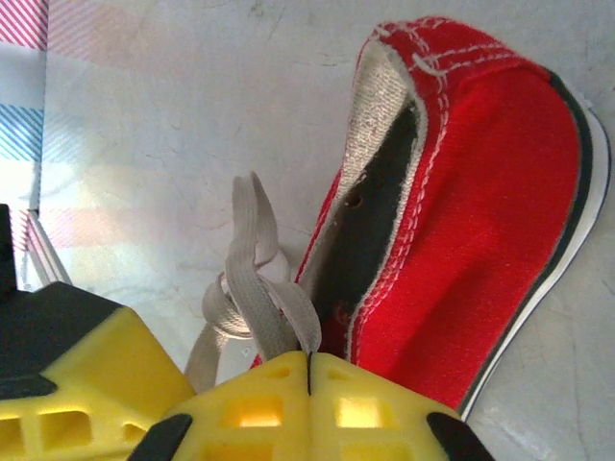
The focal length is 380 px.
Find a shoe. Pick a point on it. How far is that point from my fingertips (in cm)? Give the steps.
Where the fingertips would meet: pixel (309, 374), depth ~ 9.3 cm
Shoe: pixel (464, 199), depth ~ 8.3 cm
Forward = object depth - fingertip depth = 8.3 - 9.3 = -1.0 cm
Right of the fingertips ~ 3.4 cm
Down from the fingertips ~ -4.2 cm
Distance = sqrt(forward**2 + right**2 + down**2) = sqrt((-1.0)**2 + 3.4**2 + (-4.2)**2) = 5.5 cm
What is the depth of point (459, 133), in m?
0.074
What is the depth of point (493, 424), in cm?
13.2
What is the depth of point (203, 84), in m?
0.247
